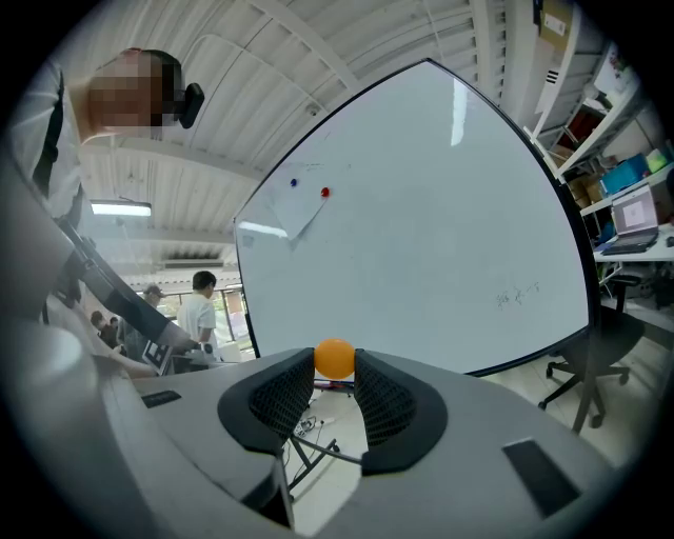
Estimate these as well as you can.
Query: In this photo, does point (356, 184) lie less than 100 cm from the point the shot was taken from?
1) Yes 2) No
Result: 1) Yes
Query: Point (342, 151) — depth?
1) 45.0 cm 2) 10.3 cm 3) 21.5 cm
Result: 1) 45.0 cm
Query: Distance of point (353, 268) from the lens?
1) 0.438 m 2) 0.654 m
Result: 1) 0.438 m
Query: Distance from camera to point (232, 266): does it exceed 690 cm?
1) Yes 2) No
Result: 2) No
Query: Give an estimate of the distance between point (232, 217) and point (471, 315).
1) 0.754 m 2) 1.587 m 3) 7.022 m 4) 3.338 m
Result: 4) 3.338 m
